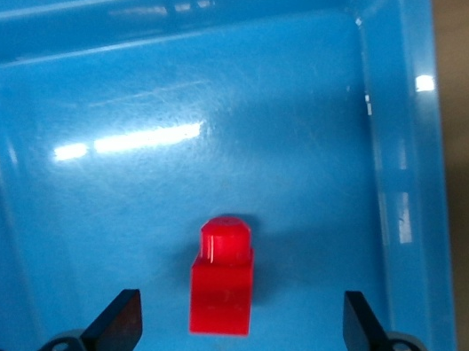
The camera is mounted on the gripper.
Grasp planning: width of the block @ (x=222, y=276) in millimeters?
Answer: 31 mm
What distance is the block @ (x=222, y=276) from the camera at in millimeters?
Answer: 174 mm
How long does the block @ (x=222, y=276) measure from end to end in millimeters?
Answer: 60 mm
